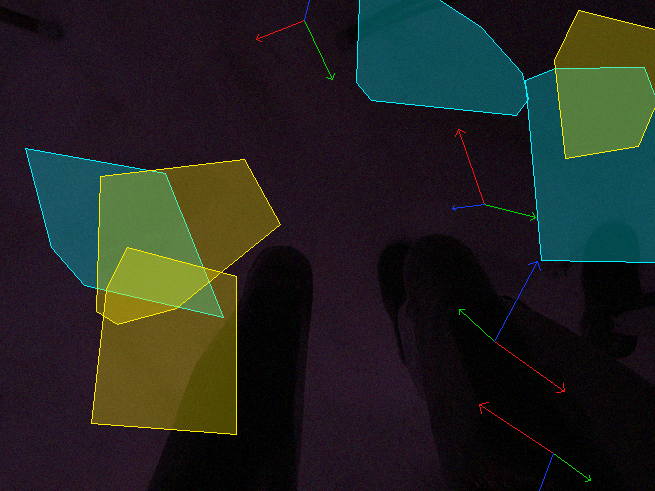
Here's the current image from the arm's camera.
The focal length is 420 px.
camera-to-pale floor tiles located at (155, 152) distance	65.7 cm
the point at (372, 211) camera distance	63.4 cm
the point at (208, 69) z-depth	63.8 cm
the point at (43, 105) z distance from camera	66.7 cm
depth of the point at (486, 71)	60.3 cm
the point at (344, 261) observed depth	64.4 cm
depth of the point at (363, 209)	63.5 cm
